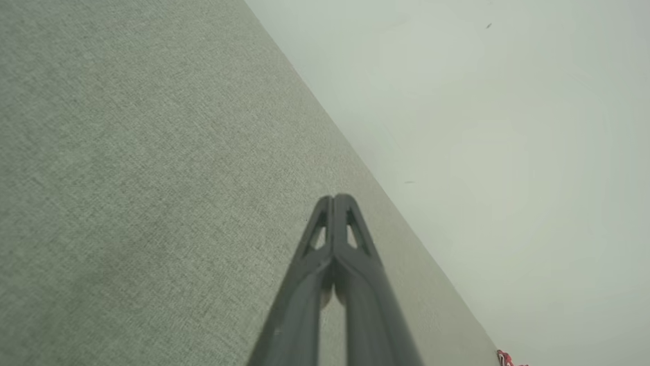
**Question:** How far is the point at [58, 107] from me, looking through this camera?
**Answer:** Its depth is about 166mm.

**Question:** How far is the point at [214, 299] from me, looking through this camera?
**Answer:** Its depth is about 184mm.

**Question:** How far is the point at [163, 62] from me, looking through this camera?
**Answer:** Its depth is about 245mm.

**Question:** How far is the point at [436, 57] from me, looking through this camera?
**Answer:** Its depth is about 567mm.

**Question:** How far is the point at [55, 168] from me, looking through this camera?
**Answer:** Its depth is about 151mm.

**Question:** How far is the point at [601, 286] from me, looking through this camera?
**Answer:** Its depth is about 755mm.

